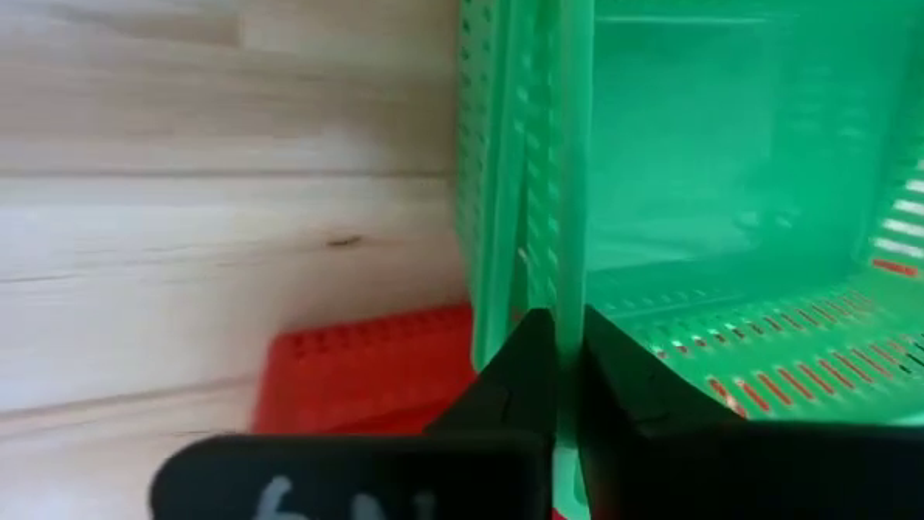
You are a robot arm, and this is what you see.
Compute the depth of the askew green basket at (738, 157) in camera coordinates. Measure in mm. approx. 220 millimetres
How far across, left or right, is the askew green basket at (738, 157) from the jaws in mm? right by 95 millimetres
image from the wrist: is it up or down to get on the askew green basket at (738, 157) up
